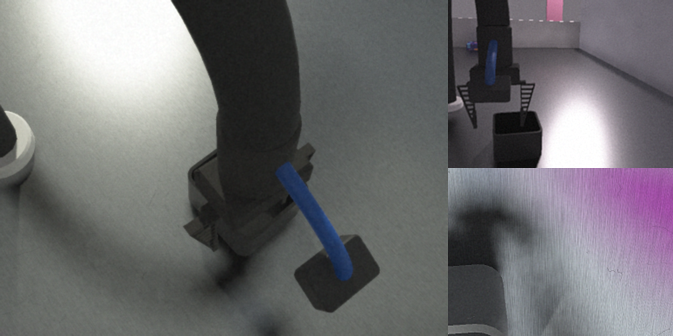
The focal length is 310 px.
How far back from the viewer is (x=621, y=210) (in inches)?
7.44

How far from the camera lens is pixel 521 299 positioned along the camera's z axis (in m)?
0.198

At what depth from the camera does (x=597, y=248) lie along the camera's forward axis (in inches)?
7.68

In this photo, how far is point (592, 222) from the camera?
0.616ft
